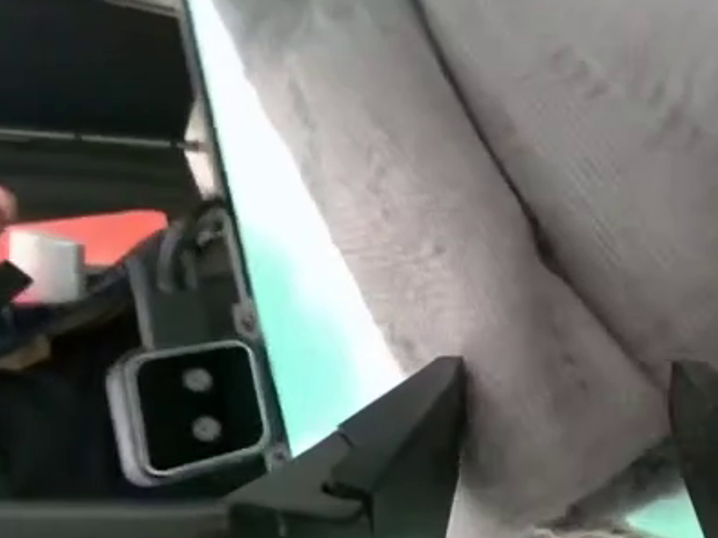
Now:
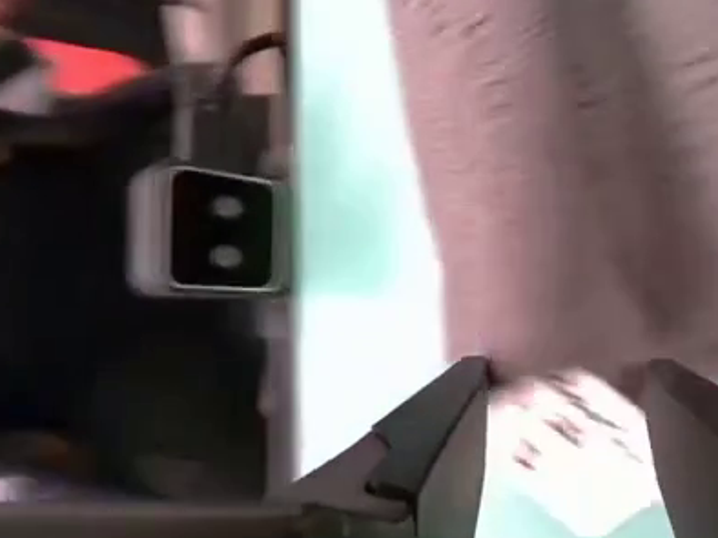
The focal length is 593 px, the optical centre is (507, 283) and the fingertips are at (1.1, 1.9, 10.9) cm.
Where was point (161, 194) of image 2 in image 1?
[131, 386]
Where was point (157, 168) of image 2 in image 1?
[125, 361]
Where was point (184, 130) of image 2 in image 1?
[144, 318]
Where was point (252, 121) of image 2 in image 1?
[217, 283]
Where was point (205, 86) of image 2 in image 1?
[157, 268]
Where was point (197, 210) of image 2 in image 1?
[171, 388]
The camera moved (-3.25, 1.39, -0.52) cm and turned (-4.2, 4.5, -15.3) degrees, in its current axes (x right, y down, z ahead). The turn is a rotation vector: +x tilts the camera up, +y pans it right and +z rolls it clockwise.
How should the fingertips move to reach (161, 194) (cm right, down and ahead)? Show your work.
Match in image 1: (131, 386)
Lens distortion: small
Without the rotation = (131, 386) rotated by (4.2, -4.5, 15.3) degrees = (55, 233)
Shift in x = 55 - 161 = -106 px
Pixels from centre = 55 - 507 = -452 px
Depth = (focal length * move right - pixels from centre * move ahead) / shift = (593 * (-3.25) - (-452) * (-0.52)) / (-106) = (-1927.25 - 235.04) / (-106) = -2162.29 / (-106) = 20.4 cm
Right of the camera = (x - centre x) * depth / focal length = (161 - 507) * 20.4 / 593 = -11.9 cm
Down from the camera = (y - centre y) * depth / focal length = (194 - 283) * 20.4 / 593 = -3.1 cm
From the fingertips = (right, down, depth) - fingertips = (-11.9, -3.1, 20.4) - (1.1, 1.9, 10.9) = (-13.0, -5.0, 9.5) cm
If I closed now, would that point be between the fingertips? no
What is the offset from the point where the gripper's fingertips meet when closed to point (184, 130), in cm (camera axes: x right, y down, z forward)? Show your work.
Match in image 1: (144, 318)
Lens distortion: small
Without the rotation = (144, 318) rotated by (4.2, -4.5, 15.3) degrees = (85, 167)
Shift in x = 85 - 184 = -99 px
Pixels from centre = 85 - 507 = -422 px
Depth = (focal length * move right - pixels from centre * move ahead) / shift = (593 * (-3.25) - (-422) * (-0.52)) / (-99) = (-1927.25 - 219.44) / (-99) = -2146.69 / (-99) = 21.7 cm
Right of the camera = (x - centre x) * depth / focal length = (184 - 507) * 21.7 / 593 = -11.8 cm
Down from the camera = (y - centre y) * depth / focal length = (130 - 283) * 21.7 / 593 = -5.6 cm
From the fingertips = (right, down, depth) - fingertips = (-11.8, -5.6, 21.7) - (1.1, 1.9, 10.9) = (-12.9, -7.5, 10.8) cm
If I closed now, would that point be between the fingertips? no
